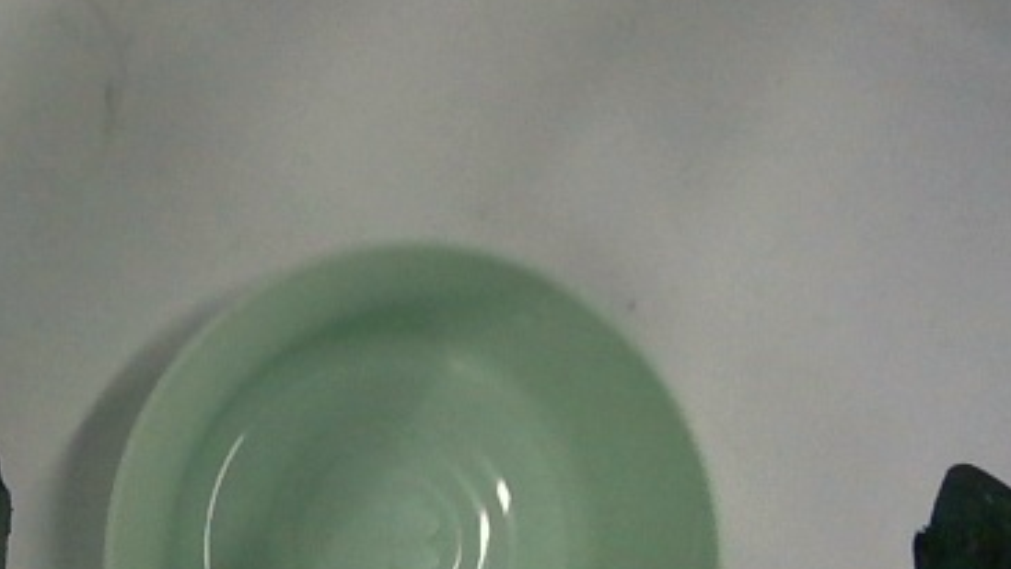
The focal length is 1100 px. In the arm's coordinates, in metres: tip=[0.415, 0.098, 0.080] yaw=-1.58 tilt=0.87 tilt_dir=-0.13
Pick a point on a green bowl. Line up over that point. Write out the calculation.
Green bowl: pixel (410, 553)
Where the gripper would land: (314, 563)
Error right in the picture ≈ 0.022 m
Error up in the picture ≈ 0.003 m
Picture right, in the arm's axes = (cos(yaw), sin(yaw)) = (cos(-1.58), sin(-1.58)) = (-0.009, -1.000)
Picture up, in the arm's axes = (-sin(yaw), cos(yaw)) = (1.000, -0.009)
Move = error right · picture right + error up · picture up = 0.022 · (-0.009, -1.000) + 0.003 · (1.000, -0.009) = (0.003, -0.022) m
Target = tip + move = (0.415, 0.098) + (0.003, -0.022) = (0.418, 0.076) m
Length of the move = √(0.003² + (-0.022)²) = 0.022 m
Lined up before the move (within 0.02 m)? 0.022 ≥ 0.02, so no
